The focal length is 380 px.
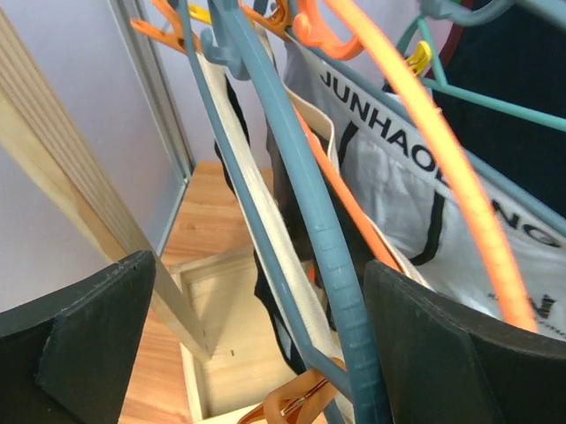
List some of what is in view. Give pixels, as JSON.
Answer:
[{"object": "orange hanger", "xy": [445, 167]}, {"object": "beige waistband", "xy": [259, 212]}]

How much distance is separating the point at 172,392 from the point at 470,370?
539 millimetres

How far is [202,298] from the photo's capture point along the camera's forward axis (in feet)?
1.962

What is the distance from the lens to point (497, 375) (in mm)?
67

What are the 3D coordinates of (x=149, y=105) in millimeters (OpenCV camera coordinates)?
(-212, -170, 596)

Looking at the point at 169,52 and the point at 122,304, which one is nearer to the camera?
the point at 122,304

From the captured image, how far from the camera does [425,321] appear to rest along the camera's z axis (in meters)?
0.096

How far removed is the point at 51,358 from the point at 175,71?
0.584 m

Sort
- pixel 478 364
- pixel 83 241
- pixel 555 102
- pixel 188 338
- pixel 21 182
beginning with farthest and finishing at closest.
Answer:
pixel 83 241, pixel 188 338, pixel 21 182, pixel 555 102, pixel 478 364

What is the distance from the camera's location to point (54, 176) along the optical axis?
180 millimetres

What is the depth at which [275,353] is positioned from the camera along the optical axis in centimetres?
55.0

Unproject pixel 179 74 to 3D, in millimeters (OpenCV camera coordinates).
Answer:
(-163, -217, 593)

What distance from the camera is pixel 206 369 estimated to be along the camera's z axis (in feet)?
1.768

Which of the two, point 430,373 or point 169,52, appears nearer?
point 430,373

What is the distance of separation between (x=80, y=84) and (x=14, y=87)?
12.74 inches

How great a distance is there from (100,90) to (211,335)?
375 mm

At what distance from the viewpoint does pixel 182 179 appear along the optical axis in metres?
0.741

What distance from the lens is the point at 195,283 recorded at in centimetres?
60.8
